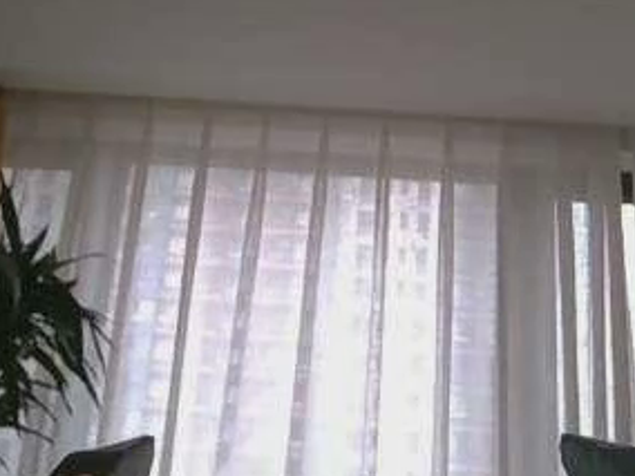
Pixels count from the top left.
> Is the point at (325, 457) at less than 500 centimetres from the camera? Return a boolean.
true
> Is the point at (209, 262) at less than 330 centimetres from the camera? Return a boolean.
true
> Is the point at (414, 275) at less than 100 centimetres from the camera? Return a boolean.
false
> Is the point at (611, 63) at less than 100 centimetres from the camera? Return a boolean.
false
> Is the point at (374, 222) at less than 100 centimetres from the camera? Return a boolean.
false
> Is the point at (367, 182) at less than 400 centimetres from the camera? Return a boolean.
true
